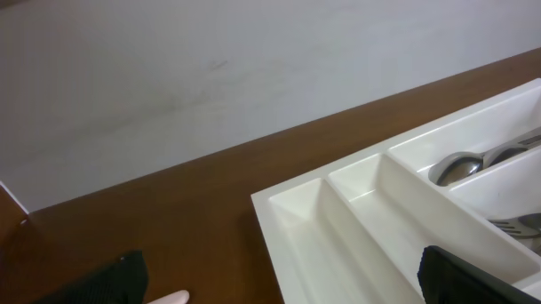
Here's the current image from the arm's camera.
Swiping the small spoon at 460,164 away from the gripper: right or left, from the camera's view? right
Suppose the planner mirrors the frame horizontally. Which side, right or left, holds the small spoon at 460,164? left
Is it true that the part of the white tray at 352,218 is anywhere but the right half of the image? no
